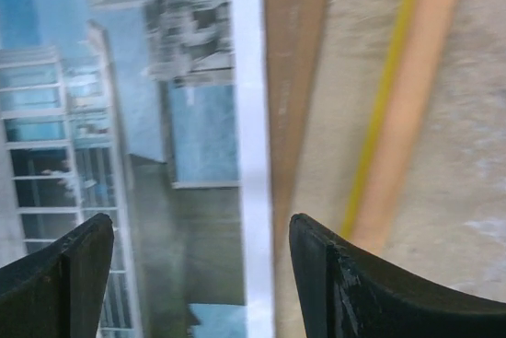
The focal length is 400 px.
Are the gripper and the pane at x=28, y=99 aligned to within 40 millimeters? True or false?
False

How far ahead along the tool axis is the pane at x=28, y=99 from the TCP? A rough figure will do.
Approximately 77 millimeters

